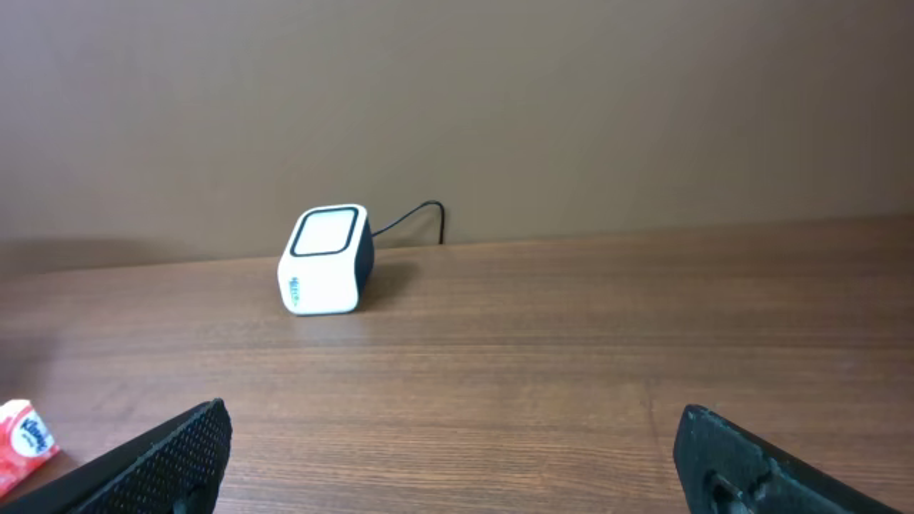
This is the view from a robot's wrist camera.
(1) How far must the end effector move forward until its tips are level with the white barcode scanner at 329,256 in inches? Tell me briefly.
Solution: Approx. 15.2in.
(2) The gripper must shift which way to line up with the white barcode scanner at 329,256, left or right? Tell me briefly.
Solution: Pretty sure it's left.
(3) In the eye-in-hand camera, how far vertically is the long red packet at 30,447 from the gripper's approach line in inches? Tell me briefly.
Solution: The long red packet at 30,447 is 8.2in down.
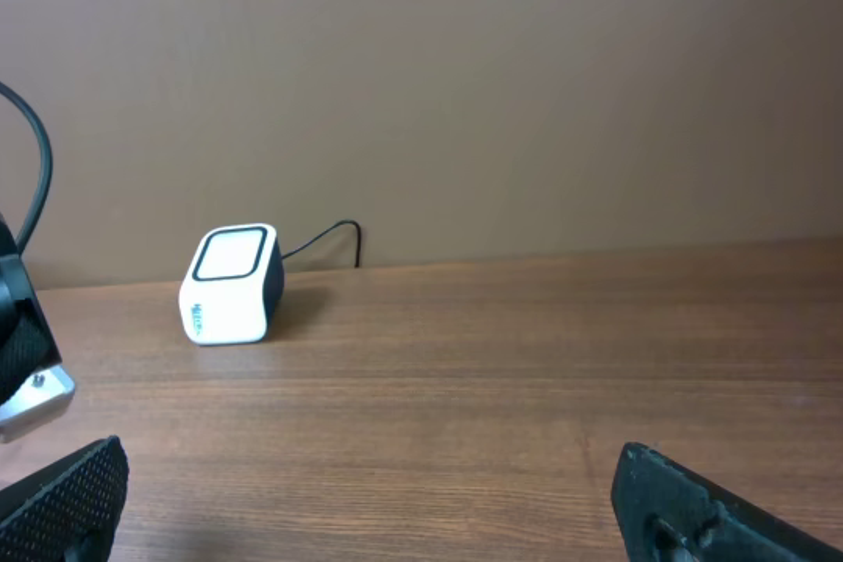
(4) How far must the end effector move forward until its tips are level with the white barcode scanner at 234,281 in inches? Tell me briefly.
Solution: Approx. 15.1in.
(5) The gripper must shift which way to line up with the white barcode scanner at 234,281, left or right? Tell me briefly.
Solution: Pretty sure it's left.
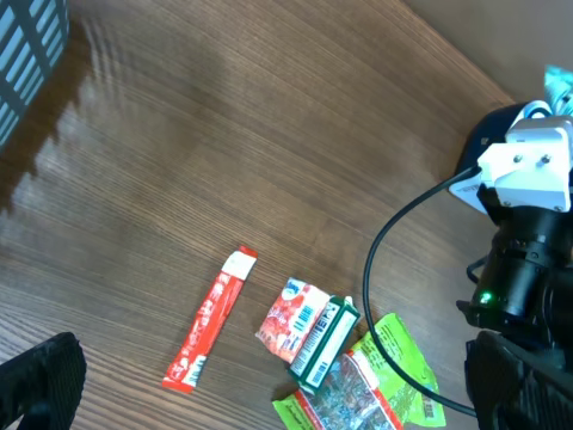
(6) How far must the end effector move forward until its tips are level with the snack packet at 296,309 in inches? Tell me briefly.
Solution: Approx. 8.7in.
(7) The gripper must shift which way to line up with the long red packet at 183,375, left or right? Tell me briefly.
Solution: Pretty sure it's left.
